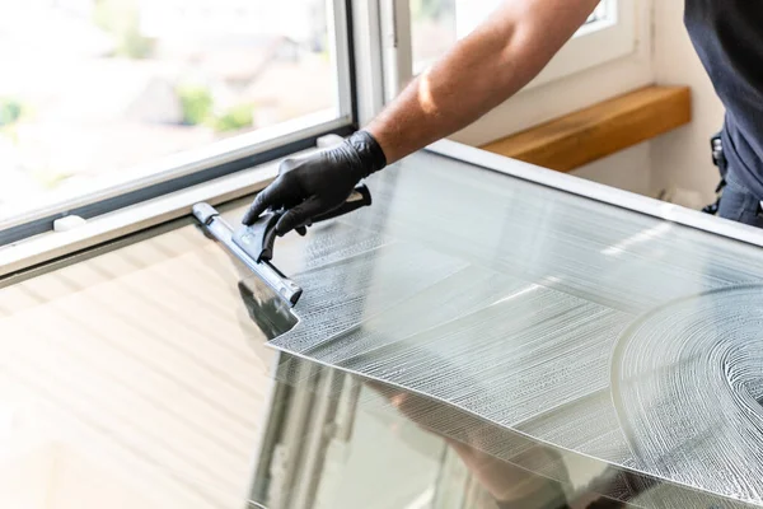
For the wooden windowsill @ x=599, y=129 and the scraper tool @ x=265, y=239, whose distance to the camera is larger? The wooden windowsill
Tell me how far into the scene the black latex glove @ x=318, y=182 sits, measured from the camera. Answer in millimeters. 1893mm
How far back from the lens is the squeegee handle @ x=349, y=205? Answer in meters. 1.96m
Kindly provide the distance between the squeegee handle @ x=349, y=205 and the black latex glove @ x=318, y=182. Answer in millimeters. 80mm
